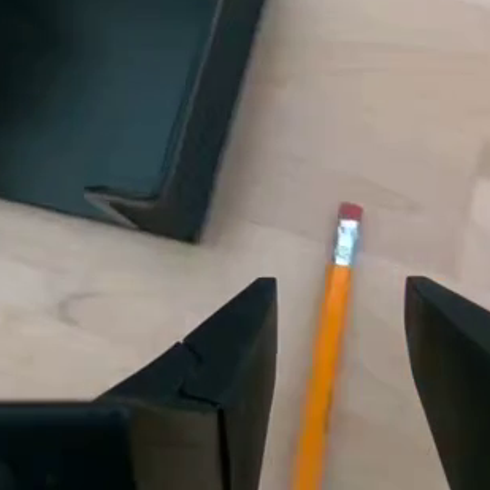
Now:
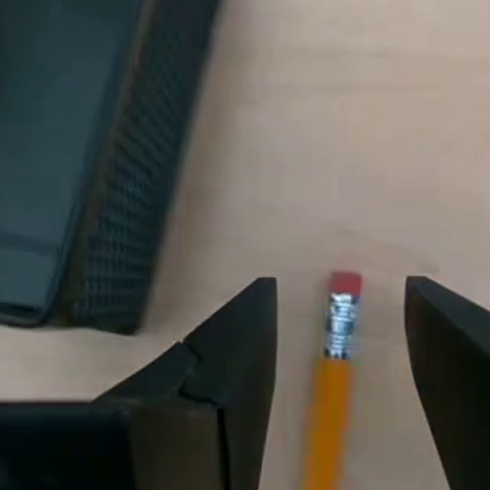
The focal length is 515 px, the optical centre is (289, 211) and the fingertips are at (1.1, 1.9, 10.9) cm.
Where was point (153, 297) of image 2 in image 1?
[209, 218]
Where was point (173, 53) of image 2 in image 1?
[233, 41]
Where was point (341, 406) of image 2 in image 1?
[344, 301]
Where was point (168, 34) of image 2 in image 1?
[231, 28]
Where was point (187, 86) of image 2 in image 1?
[240, 65]
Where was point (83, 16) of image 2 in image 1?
[164, 16]
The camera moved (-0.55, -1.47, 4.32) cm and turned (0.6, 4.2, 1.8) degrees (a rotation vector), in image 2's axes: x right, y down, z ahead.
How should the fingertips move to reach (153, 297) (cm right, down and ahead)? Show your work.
In image 1: (209, 218)
Lens distortion: small
With the camera's turn undone = (209, 218) rotated by (-0.6, -4.2, -1.8) degrees = (170, 227)
Disparity in y = 227 − 297 = -70 px
Pixels from centre = 227 − 211 = 16 px
Depth = (focal length × move down − pixels from centre × move ahead) / disparity = (515 × (-1.47) − 16 × 4.32) / (-70) = (-757.05 − 69.12) / (-70) = -826.17 / (-70) = 11.8 cm
Right of the camera = (x − centre x) × depth / focal length = (153 − 289) × 11.8 / 515 = -3.1 cm
Down from the camera = (y − centre y) × depth / focal length = (297 − 211) × 11.8 / 515 = 2.0 cm
Offset = (right, down, depth) − fingertips = (-3.1, 2.0, 11.8) − (1.1, 1.9, 10.9) = (-4.2, 0.1, 0.9) cm
Would the fingertips close on that exact spot? maybe
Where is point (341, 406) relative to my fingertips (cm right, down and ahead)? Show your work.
In image 1: (344, 301)
Lens distortion: small
With the camera's turn undone = (344, 301) rotated by (-0.6, -4.2, -1.8) degrees = (309, 305)
Disparity in y = 305 − 406 = -101 px
Pixels from centre = 305 − 211 = 94 px
Depth = (focal length × move down − pixels from centre × move ahead) / disparity = (515 × (-1.47) − 94 × 4.32) / (-101) = (-757.05 − 406.08) / (-101) = -1163.13 / (-101) = 11.5 cm
Right of the camera = (x − centre x) × depth / focal length = (341 − 289) × 11.5 / 515 = 1.2 cm
Down from the camera = (y − centre y) × depth / focal length = (406 − 211) × 11.5 / 515 = 4.4 cm
Offset = (right, down, depth) − fingertips = (1.2, 4.4, 11.5) − (1.1, 1.9, 10.9) = (0.1, 2.5, 0.6) cm
Would the fingertips close on that exact spot? no
